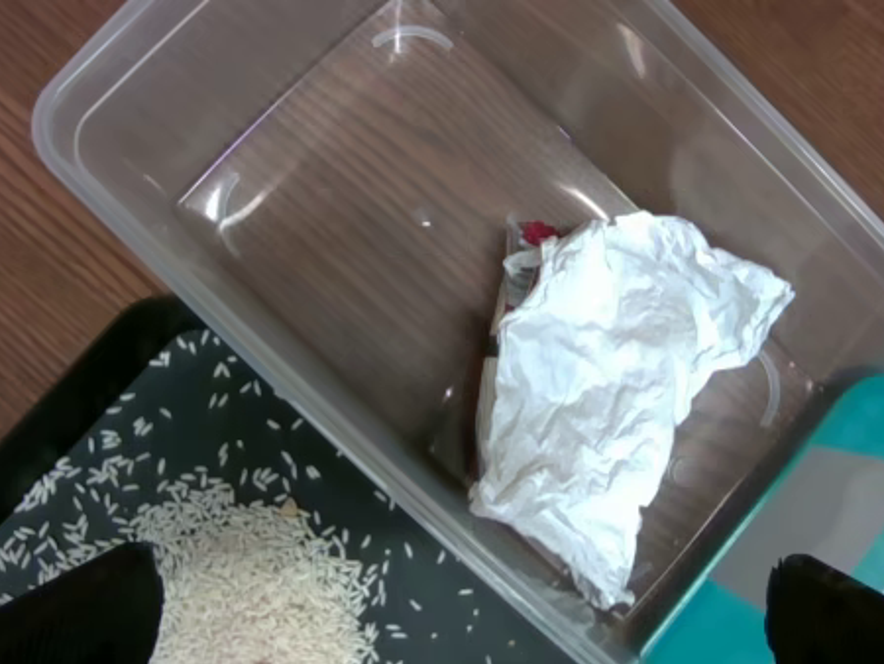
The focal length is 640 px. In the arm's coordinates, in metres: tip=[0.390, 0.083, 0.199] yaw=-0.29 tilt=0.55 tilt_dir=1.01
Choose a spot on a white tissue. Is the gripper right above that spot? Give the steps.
White tissue: at (647, 313)
Where the gripper would land: (407, 482)
Offset right in the image ≈ 0.105 m
Offset up in the image ≈ 0.064 m
Image right, in the arm's axes = (cos(yaw), sin(yaw)) = (cos(-0.29), sin(-0.29)) = (0.958, -0.286)
Image up, in the arm's axes = (-sin(yaw), cos(yaw)) = (0.286, 0.958)
Move = offset right · image right + offset up · image up = 0.105 · (0.958, -0.286) + 0.064 · (0.286, 0.958) = (0.119, 0.031) m
Goal = tip + move = (0.390, 0.083) + (0.119, 0.031) = (0.509, 0.114) m
Length of the move = √(0.119² + 0.031²) = 0.123 m
Lined up (within 0.02 m)? 0.123 ≥ 0.02, so no
